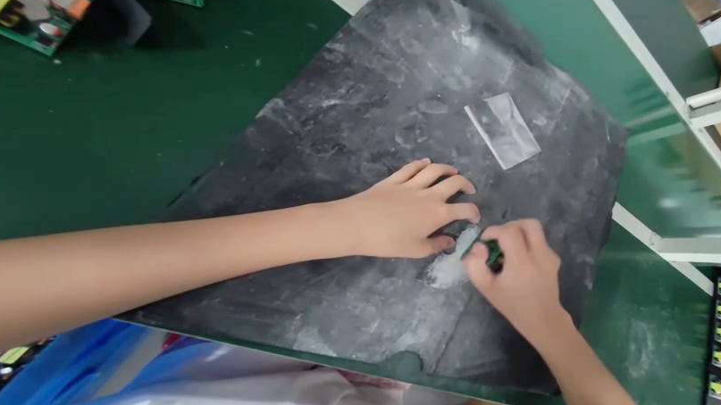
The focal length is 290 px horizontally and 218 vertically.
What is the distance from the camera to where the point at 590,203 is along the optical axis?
347 millimetres

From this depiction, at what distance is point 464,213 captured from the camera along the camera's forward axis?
230mm

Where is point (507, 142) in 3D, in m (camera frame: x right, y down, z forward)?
(0.163, -0.091, 0.311)

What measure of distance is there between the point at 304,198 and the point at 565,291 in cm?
33.3

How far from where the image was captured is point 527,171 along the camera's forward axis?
32.1 cm

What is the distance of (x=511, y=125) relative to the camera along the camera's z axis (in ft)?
1.040

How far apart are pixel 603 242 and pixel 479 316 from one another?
0.253m

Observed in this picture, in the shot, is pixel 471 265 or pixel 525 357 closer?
pixel 471 265

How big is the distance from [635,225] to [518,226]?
361 mm

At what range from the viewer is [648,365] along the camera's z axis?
13.30 inches

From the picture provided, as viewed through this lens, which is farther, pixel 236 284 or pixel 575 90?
pixel 575 90

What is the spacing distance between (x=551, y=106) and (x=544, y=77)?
54 mm

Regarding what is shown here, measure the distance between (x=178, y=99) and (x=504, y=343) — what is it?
15.05 inches

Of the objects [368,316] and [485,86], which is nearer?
[368,316]

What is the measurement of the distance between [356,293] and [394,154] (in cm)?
16.3

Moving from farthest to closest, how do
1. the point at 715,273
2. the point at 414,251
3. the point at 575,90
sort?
the point at 715,273 → the point at 575,90 → the point at 414,251

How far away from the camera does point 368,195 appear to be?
0.702 ft

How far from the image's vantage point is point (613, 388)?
200mm

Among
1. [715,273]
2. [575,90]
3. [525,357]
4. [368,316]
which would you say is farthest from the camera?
[715,273]

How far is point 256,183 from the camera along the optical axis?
23.0cm

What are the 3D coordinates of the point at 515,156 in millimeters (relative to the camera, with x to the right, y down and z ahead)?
(175, -70, 310)

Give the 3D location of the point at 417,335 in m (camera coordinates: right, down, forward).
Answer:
(0.048, 0.154, 0.235)

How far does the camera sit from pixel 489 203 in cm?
29.3
